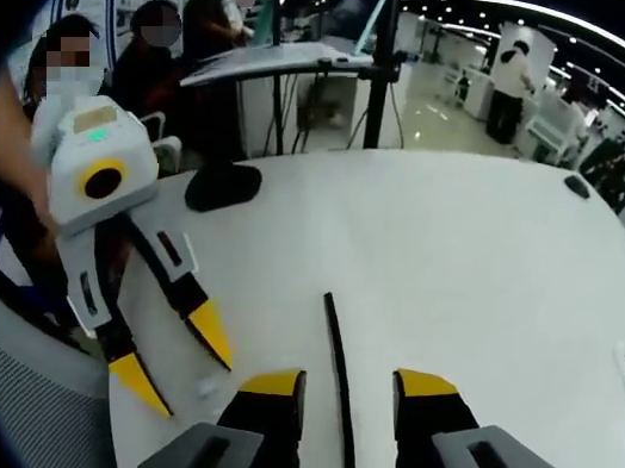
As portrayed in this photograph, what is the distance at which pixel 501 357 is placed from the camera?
16.1 cm

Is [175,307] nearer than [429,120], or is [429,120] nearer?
[175,307]

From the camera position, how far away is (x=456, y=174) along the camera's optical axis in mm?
359

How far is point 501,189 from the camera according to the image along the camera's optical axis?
1.122 feet

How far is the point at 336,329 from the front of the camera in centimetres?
18.7

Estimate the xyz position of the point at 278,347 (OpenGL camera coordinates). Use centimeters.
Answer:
(-2.8, -8.8, -18.2)

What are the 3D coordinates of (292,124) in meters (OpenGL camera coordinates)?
(-0.153, 0.780, -1.678)

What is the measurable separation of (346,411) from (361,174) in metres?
0.29

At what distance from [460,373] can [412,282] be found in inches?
3.84

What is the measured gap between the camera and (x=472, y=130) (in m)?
2.60

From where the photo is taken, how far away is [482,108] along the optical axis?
268.8 cm

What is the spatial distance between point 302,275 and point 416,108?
11.447ft

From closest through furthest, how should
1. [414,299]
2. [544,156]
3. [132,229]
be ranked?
[132,229], [414,299], [544,156]

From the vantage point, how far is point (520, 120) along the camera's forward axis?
2.09 metres

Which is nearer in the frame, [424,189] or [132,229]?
[132,229]

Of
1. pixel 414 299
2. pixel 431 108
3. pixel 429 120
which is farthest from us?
pixel 431 108

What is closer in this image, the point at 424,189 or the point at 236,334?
the point at 236,334

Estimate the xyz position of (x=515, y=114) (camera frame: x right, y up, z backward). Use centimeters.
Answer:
(242.6, 154.3, -208.8)

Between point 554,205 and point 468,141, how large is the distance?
8.323 feet

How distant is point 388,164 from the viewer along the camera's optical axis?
14.28 inches

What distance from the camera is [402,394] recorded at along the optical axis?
0.08 m

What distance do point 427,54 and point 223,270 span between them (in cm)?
581.6

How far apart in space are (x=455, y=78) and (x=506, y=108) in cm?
136.6
